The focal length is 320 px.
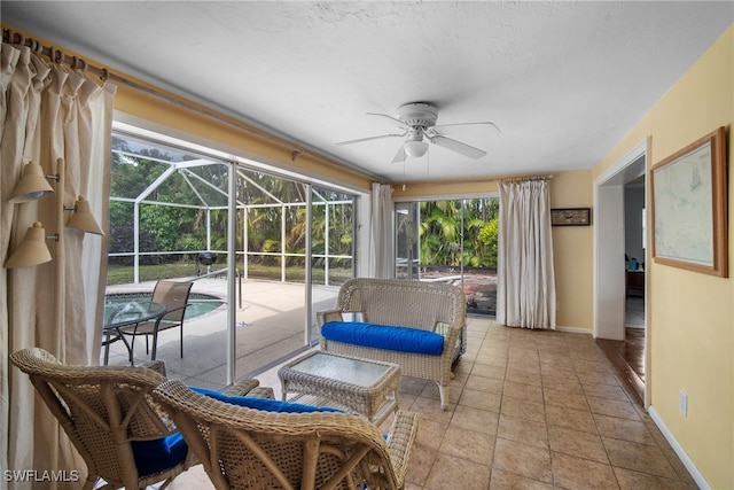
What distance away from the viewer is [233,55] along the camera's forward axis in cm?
174

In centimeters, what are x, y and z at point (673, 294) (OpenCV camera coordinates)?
(195, 31, 204)

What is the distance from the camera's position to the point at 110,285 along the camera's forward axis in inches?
82.4

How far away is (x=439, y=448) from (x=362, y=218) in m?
3.49

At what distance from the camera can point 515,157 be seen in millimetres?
3814

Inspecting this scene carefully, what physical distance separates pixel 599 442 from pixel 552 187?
348 cm

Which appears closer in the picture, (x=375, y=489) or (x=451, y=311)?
(x=375, y=489)

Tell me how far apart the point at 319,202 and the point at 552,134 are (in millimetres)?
2689

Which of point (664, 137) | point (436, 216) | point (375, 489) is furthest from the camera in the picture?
point (436, 216)

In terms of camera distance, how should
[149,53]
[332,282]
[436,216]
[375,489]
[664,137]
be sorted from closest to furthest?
[375,489]
[149,53]
[664,137]
[332,282]
[436,216]

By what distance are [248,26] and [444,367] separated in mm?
2525

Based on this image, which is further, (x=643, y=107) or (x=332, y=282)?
(x=332, y=282)

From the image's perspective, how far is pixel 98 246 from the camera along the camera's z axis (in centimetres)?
171

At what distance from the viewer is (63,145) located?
1.54m

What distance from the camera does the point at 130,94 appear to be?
75.9 inches

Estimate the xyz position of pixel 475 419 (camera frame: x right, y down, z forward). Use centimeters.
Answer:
(80, 128, 236)

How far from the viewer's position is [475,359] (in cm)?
351

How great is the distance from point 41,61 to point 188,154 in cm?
106

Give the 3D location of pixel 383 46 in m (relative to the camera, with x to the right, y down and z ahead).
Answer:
(0.09, -1.02, 1.65)

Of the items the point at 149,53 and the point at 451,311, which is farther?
the point at 451,311

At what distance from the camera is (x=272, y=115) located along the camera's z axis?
2.58 metres

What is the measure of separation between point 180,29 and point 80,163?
2.71ft

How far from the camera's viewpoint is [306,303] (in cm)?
385
